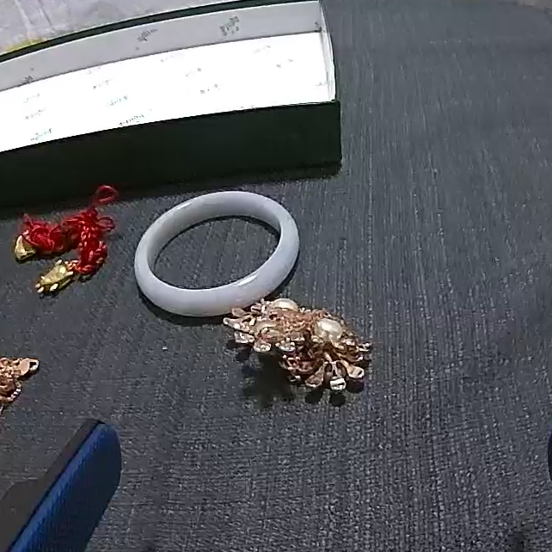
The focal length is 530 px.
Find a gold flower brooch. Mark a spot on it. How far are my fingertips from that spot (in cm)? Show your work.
Where the fingertips would meet: at (338, 423), depth ≈ 12.9 cm
Gold flower brooch: at (300, 342), depth ≈ 16.6 cm
Ahead = object depth − fingertip depth = 16.6 − 12.9 = 3.7 cm
Right of the fingertips ≈ -1.2 cm
Down from the fingertips ≈ -1.6 cm
Distance = √(ahead² + right² + down²) = √(3.7² + (-1.2)² + (-1.6)²) = 4.2 cm
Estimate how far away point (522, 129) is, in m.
0.28
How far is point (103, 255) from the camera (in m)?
0.22
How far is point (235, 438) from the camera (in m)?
0.16
